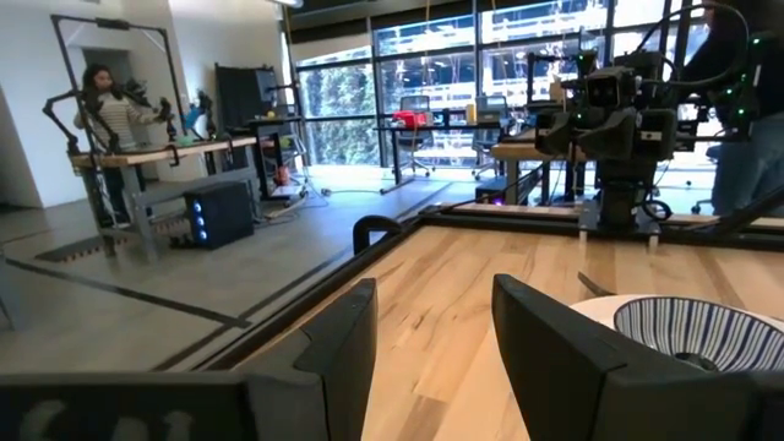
Robot, is the striped bowl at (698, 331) under 500 mm from your finger tips? Yes or no? Yes
